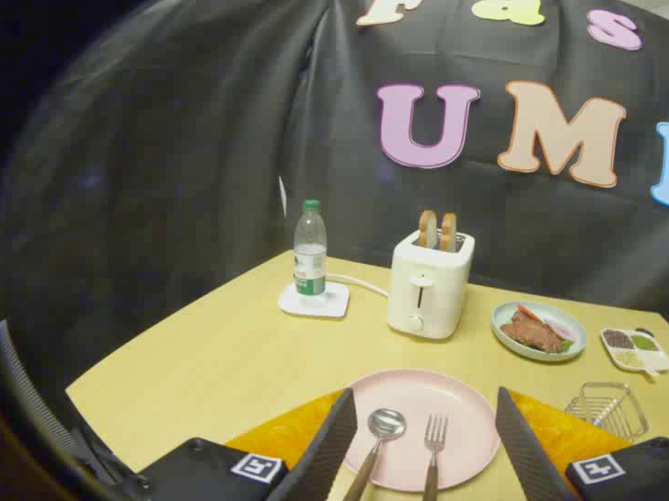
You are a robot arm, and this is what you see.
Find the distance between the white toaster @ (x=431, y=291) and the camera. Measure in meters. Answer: about 0.448 meters
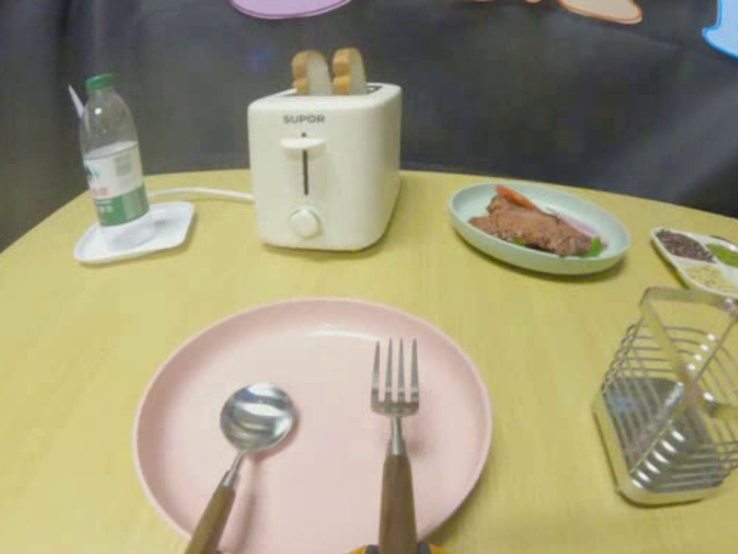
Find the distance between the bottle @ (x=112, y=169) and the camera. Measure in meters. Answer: about 0.430 meters
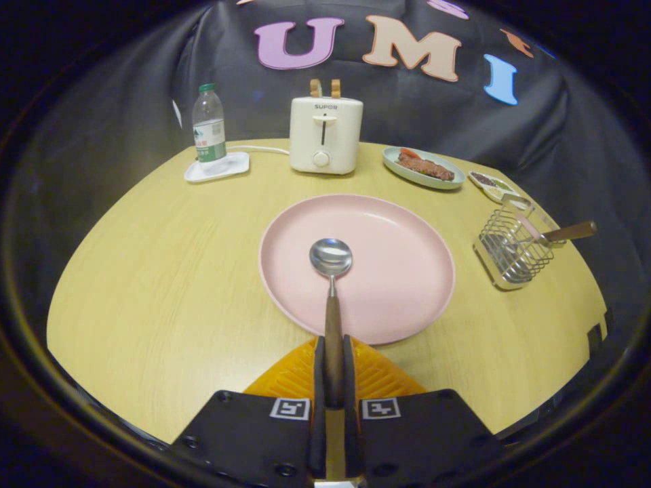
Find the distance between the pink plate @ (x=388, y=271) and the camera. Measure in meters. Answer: about 0.227 meters
